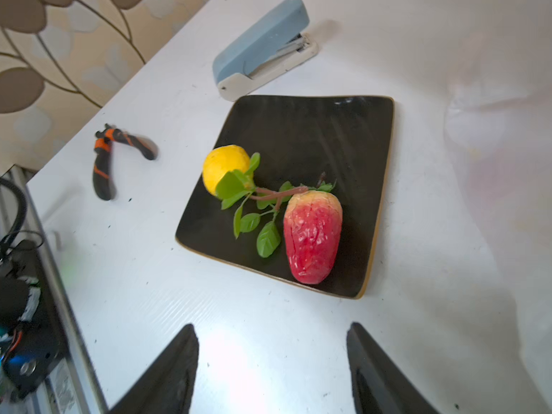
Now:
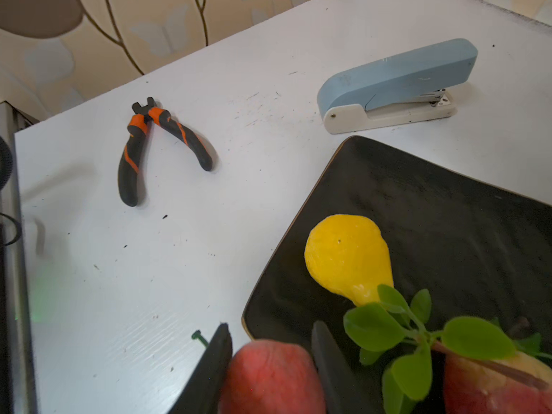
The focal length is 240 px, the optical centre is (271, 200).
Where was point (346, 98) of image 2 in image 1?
[225, 72]
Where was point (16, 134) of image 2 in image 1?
[27, 184]
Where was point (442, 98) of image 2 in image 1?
[305, 43]
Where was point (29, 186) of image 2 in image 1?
[44, 213]
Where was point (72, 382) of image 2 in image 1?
[94, 309]
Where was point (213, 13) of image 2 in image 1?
[140, 39]
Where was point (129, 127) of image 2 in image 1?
[95, 149]
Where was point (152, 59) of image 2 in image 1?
[106, 94]
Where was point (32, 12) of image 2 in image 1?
[9, 93]
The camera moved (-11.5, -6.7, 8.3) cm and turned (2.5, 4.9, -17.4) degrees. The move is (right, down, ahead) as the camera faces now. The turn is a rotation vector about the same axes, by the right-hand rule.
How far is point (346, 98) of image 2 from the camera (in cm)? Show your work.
Same point in image 1: (225, 72)
Lens distortion: small, but non-square pixels can throw off triangulation
Depth ≈ 24.2 cm
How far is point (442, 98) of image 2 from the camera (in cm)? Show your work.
Same point in image 1: (305, 43)
Lens distortion: small, but non-square pixels can throw off triangulation
Depth ≈ 27.0 cm
